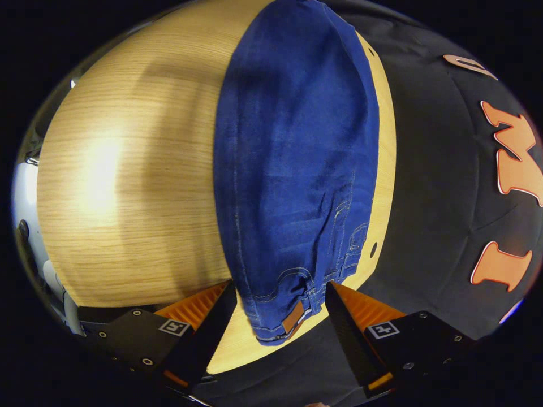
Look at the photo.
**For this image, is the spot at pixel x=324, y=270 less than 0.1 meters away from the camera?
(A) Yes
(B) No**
B

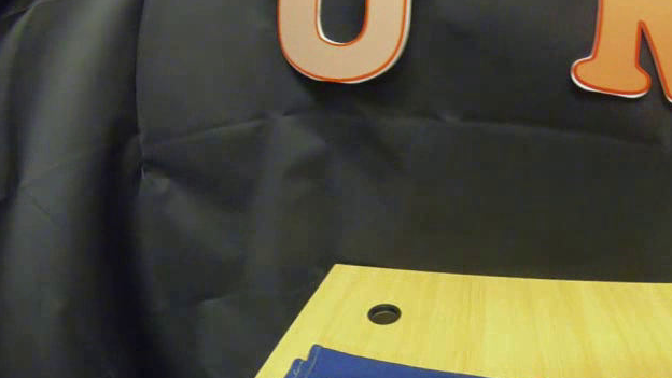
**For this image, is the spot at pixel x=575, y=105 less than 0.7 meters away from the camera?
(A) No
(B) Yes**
B

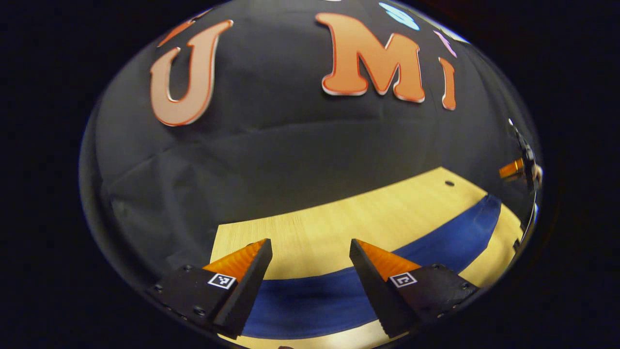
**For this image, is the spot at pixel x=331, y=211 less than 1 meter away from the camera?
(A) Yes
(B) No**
A

